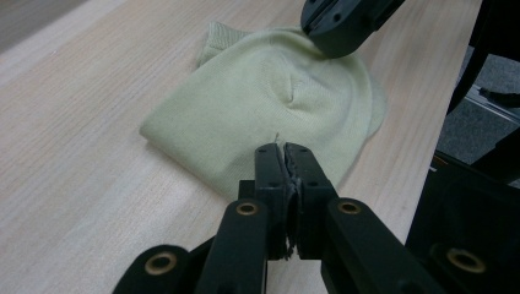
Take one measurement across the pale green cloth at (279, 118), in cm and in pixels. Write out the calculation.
Physical span ≈ 8.2 cm
Endpoints: (198, 63), (349, 166)
Apparent span = sqrt((349 - 198)^2 + (166 - 63)^2) = 183 px
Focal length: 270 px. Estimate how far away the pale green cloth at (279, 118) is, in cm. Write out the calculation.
Distance = focal length * physical span / apparent span = 270 * 8.2 / 183 = 12.1 cm
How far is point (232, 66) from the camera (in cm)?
11.5
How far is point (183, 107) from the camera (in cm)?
10.5
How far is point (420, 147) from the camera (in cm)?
14.1
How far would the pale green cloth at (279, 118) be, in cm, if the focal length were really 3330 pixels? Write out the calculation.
Distance = focal length * physical span / apparent span = 3330 * 8.2 / 183 = 149.2 cm
